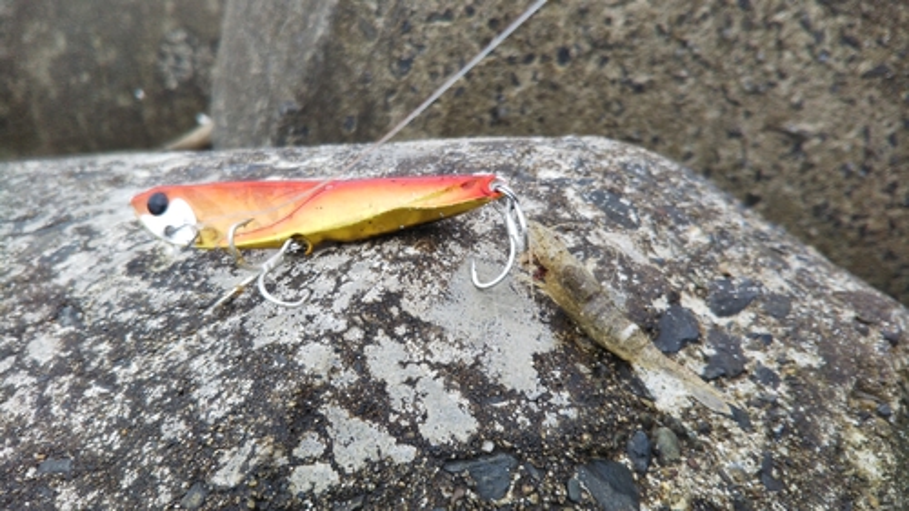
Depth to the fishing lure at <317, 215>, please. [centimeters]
That's 31.9 cm.
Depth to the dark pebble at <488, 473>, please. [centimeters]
That's 27.6 cm.
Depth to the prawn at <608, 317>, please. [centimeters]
That's 29.8 cm.
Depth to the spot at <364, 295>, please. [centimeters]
That's 29.8 cm.
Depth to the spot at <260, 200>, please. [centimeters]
That's 33.7 cm.
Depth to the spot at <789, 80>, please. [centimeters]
That's 41.8 cm.
